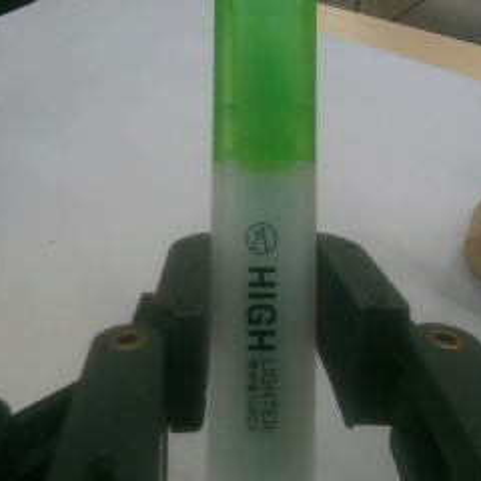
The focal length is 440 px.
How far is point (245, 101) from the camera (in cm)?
8.1
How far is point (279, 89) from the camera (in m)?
0.081
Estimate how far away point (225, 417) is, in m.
0.082
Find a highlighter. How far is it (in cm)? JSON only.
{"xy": [261, 417], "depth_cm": 8.1}
